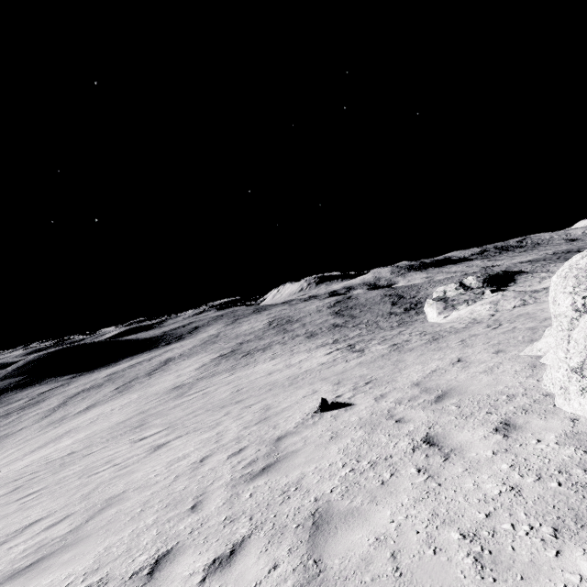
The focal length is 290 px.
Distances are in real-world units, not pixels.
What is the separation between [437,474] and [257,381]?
19822 millimetres

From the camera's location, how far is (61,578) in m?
4.21

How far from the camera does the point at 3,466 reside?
28312 millimetres

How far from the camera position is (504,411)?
4.79 meters

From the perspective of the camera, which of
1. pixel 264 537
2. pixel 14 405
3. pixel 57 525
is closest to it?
pixel 264 537

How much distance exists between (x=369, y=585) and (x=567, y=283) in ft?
15.4

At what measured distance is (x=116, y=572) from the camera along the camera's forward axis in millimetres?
3885

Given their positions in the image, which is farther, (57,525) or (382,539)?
(57,525)

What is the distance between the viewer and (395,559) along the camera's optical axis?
8.50 feet

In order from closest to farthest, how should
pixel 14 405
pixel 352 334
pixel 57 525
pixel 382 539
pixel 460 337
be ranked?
pixel 382 539 → pixel 57 525 → pixel 460 337 → pixel 352 334 → pixel 14 405

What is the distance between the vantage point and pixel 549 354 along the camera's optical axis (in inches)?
257

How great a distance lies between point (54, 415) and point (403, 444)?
66879mm

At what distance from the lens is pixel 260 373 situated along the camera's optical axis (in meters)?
27.0

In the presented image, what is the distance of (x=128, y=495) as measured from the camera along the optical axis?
6836 mm

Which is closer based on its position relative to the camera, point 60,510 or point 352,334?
point 60,510

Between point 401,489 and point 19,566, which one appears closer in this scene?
point 401,489

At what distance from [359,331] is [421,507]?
4485 centimetres

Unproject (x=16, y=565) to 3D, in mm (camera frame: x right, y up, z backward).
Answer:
(-4874, -4778, -5156)

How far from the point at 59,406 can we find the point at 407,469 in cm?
7440

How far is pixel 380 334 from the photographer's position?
120ft

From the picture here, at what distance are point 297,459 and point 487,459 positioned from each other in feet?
11.1

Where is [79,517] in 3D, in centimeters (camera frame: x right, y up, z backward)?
(-471, -494, -646)

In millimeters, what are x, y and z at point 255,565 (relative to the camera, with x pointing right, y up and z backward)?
(-408, -2914, -3145)
